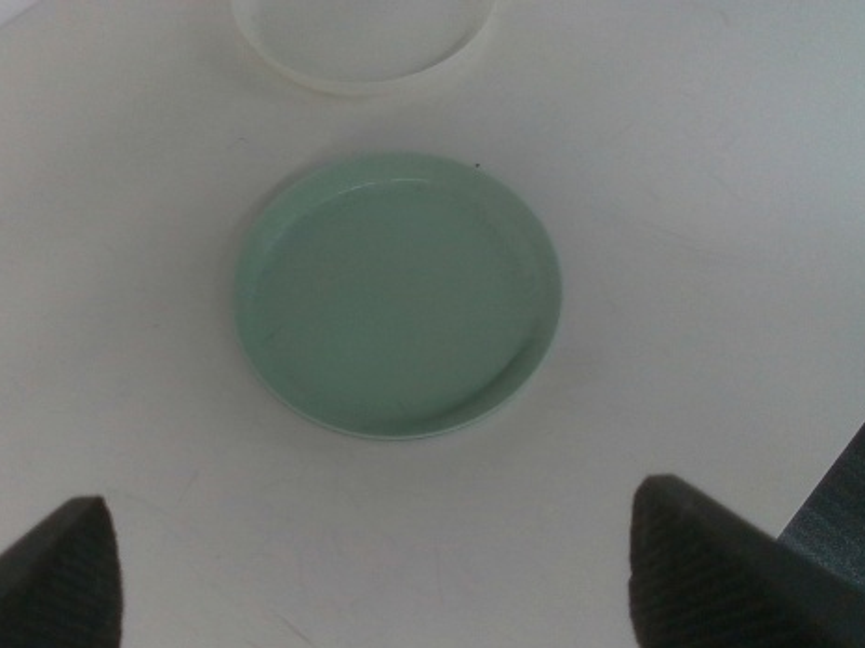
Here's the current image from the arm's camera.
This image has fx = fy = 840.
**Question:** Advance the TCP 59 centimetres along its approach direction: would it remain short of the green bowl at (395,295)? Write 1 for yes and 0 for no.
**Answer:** 0

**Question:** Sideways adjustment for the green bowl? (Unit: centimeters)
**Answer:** right by 2.2

